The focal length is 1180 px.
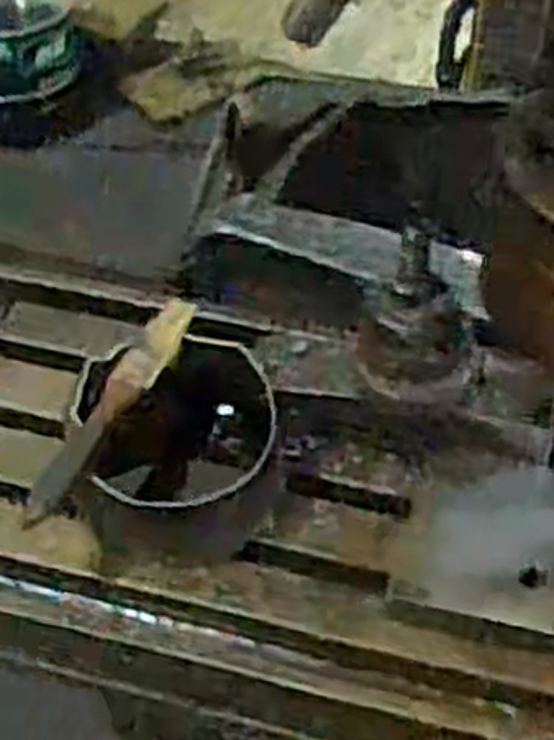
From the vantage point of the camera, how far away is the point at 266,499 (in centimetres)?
60.4

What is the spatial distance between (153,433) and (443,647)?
0.579ft

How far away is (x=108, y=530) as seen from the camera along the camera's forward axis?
583 millimetres

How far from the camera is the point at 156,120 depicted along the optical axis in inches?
66.44

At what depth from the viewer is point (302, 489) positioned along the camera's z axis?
61.3cm

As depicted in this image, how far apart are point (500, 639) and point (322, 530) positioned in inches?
4.18

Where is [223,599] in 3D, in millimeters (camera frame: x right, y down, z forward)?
(-26, 111, 563)

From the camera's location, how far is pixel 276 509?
1.984ft

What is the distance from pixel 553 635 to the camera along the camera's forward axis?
530 millimetres

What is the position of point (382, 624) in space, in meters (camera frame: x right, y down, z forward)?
(0.051, 0.121, 0.553)

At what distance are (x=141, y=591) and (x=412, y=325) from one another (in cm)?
18.3

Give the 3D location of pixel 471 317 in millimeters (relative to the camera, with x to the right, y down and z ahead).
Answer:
(93, -23, 574)

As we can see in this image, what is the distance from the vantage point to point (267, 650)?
55.2cm

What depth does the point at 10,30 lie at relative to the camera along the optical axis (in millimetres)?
1546

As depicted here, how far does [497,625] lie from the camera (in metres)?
0.538
